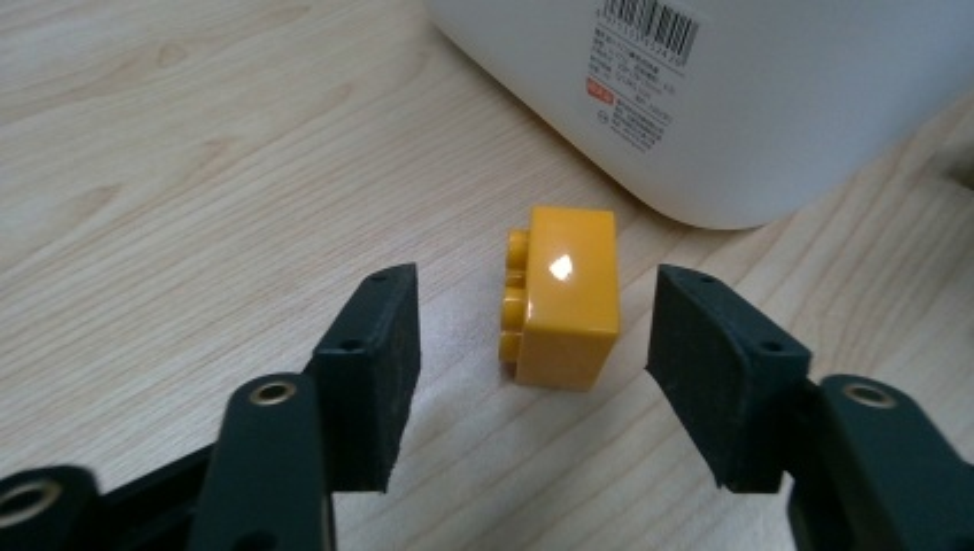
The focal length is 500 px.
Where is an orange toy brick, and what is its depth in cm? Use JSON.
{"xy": [559, 308], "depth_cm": 10.0}
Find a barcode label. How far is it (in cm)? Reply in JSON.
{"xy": [665, 28], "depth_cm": 10.3}
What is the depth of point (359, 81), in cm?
18.6
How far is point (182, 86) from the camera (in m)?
0.182
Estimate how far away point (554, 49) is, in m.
0.135
